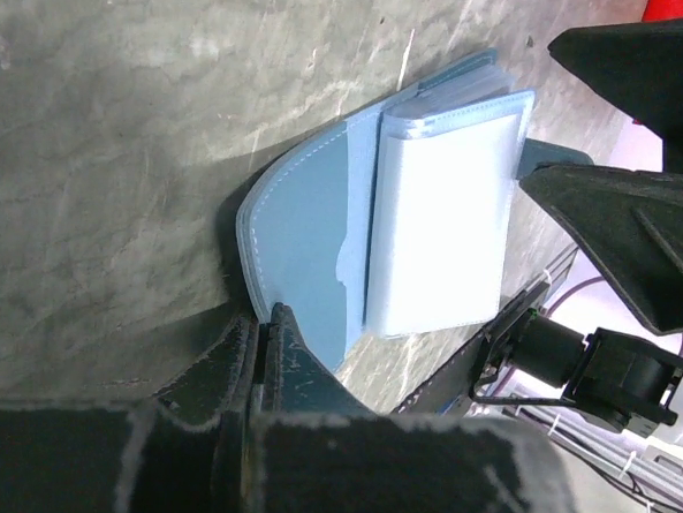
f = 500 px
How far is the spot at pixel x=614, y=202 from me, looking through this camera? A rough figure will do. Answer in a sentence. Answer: Seen from the camera, the spot at pixel x=614, y=202 lies at a depth of 0.18 m.
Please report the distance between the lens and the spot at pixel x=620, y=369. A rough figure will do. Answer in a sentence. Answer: The range from the camera to the spot at pixel x=620, y=369 is 0.48 m.
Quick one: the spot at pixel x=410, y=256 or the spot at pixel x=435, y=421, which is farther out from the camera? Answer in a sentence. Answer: Of the two, the spot at pixel x=435, y=421 and the spot at pixel x=410, y=256, the farther is the spot at pixel x=410, y=256.
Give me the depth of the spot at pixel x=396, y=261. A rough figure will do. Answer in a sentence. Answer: Along the camera's viewing axis, the spot at pixel x=396, y=261 is 0.19 m out.
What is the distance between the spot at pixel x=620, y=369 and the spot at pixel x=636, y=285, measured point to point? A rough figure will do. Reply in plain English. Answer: Straight-line distance, the spot at pixel x=620, y=369 to the spot at pixel x=636, y=285: 0.33 m.
